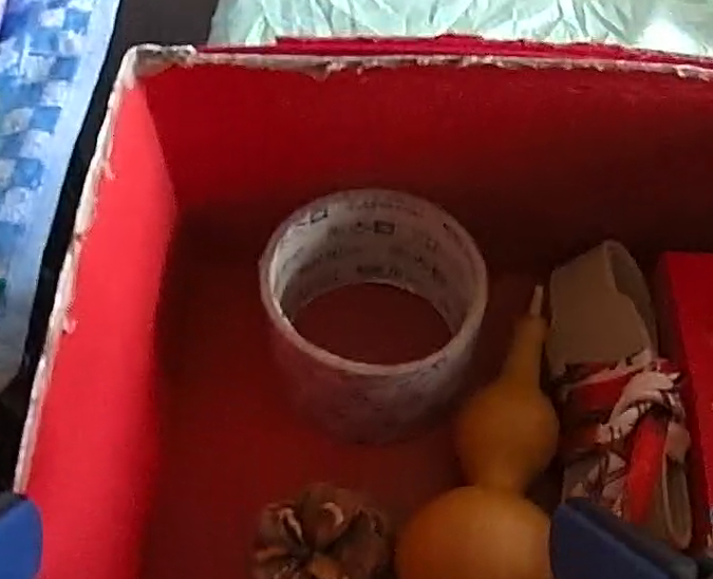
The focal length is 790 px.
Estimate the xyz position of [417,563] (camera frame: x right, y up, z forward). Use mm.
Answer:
(21, -90, 247)

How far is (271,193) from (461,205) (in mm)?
77

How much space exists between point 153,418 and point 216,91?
0.127 meters

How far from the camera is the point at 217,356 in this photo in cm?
33.8

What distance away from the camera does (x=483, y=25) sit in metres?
0.466

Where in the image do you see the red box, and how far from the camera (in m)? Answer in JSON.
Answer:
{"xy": [112, 286], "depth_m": 0.242}

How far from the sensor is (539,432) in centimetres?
28.3

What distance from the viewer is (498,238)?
0.332 metres

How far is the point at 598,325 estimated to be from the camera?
30.4 centimetres

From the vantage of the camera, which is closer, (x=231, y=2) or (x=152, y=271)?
(x=152, y=271)

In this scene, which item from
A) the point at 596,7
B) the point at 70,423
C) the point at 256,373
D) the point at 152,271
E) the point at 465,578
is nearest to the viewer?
the point at 70,423

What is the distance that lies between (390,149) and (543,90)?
0.062 metres

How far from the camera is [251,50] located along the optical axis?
10.10 inches

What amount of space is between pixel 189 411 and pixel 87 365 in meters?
0.112

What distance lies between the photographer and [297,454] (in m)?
0.313

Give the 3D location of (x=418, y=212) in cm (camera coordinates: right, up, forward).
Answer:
(2.5, 3.0, 31.2)

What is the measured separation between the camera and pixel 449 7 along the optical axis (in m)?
0.476

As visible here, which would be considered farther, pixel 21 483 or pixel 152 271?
pixel 152 271
